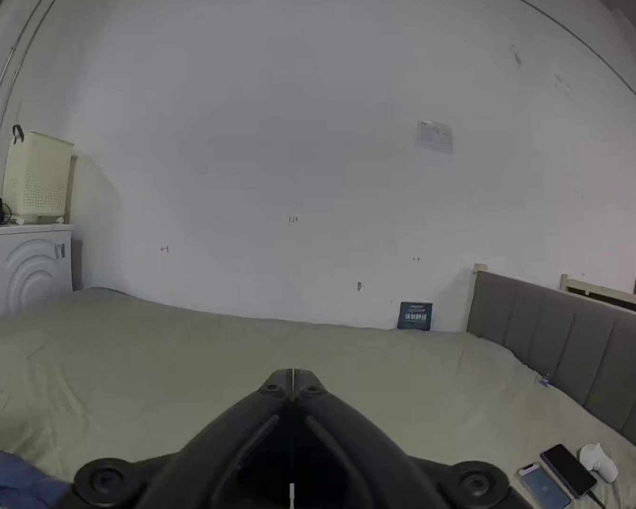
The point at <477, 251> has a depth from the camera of 1.261 m.
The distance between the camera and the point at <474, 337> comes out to 1.073 m.
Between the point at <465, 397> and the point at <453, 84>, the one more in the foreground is the point at <465, 397>.
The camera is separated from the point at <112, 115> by 1.136 m.
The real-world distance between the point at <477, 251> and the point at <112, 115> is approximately 2.206 m.
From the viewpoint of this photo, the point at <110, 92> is 1.119 m away.
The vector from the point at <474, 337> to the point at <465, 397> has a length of 0.573 m.
